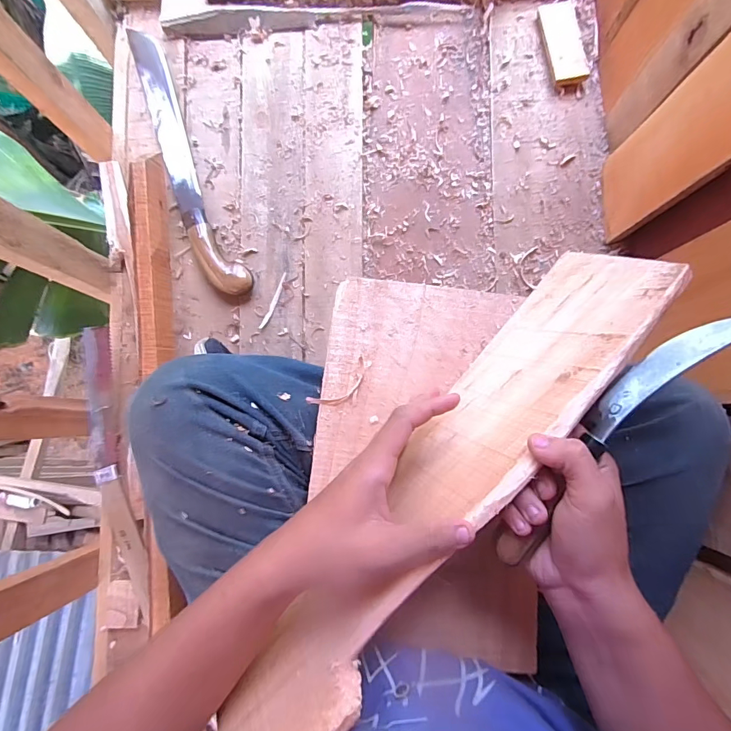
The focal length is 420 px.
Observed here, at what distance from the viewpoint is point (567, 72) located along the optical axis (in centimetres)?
59.7

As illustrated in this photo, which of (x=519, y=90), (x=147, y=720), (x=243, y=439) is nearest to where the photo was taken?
(x=147, y=720)

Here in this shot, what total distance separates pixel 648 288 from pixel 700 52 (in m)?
0.319

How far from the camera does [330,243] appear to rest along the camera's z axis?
607mm

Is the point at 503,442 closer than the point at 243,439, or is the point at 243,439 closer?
the point at 503,442

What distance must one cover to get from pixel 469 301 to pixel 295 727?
1.166 ft

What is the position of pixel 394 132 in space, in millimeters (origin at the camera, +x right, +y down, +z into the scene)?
(41, -338, 622)

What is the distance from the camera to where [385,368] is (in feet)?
1.290

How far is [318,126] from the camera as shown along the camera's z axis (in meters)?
0.625

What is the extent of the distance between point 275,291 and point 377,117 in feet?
0.966

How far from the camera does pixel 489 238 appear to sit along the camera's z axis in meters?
0.599

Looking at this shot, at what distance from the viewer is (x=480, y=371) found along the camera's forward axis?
36.5cm

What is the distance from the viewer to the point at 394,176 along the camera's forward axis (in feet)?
2.020

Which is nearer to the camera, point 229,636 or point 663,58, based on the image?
point 229,636

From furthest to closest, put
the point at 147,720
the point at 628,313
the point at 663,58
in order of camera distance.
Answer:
1. the point at 663,58
2. the point at 628,313
3. the point at 147,720

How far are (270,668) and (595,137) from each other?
73.2 centimetres

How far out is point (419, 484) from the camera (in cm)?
31.7

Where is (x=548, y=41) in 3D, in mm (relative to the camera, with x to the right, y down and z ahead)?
(257, -456, 612)

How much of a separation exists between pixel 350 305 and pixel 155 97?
50.4 cm

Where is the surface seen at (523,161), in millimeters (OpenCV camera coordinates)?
(223, -287, 608)

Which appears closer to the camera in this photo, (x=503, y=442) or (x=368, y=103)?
(x=503, y=442)

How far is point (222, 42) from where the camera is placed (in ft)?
2.094

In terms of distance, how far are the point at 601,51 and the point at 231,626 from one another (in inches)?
31.79
